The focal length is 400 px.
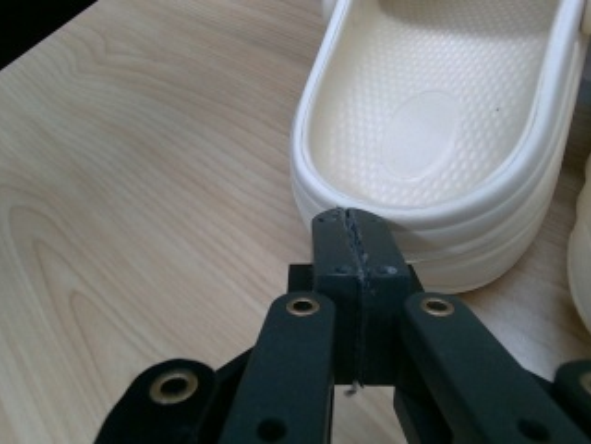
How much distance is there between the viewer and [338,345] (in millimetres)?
80

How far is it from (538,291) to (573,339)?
0.018 metres

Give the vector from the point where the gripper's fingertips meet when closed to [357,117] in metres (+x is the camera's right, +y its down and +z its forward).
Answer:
(0.010, -0.047, 0.044)

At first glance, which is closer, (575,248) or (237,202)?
(575,248)

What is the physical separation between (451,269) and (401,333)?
1.88 inches

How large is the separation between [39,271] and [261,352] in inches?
7.62

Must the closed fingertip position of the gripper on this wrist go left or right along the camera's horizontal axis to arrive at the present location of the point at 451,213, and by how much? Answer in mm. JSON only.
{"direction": "right", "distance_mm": 23}

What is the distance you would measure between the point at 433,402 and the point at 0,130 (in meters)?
0.343

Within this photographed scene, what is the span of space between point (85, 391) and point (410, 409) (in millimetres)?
145

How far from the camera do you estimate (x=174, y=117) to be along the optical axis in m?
0.246

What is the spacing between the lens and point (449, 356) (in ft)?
0.195

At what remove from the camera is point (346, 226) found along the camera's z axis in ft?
0.319

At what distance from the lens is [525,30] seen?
6.05 inches

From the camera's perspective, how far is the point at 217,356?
0.156m

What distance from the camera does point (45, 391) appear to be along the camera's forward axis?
0.171 metres

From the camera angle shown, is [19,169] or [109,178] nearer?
[109,178]

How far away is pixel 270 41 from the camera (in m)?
0.260

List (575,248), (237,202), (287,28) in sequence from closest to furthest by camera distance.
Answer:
1. (575,248)
2. (237,202)
3. (287,28)

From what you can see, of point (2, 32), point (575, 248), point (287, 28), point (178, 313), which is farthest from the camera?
point (2, 32)

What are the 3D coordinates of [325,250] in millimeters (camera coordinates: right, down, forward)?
(7, 6, 87)

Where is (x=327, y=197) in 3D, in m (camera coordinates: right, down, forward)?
(0.009, -0.007, 0.115)

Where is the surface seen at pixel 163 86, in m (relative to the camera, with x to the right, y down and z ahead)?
(-0.086, -0.089, 0.267)

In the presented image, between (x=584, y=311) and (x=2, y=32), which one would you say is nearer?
(x=584, y=311)

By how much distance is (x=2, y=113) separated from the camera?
309 mm

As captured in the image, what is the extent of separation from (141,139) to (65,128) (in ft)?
0.230

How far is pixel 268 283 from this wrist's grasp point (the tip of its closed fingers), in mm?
63

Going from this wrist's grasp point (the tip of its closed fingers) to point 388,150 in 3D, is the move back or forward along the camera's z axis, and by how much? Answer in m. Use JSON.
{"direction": "forward", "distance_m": 0.030}
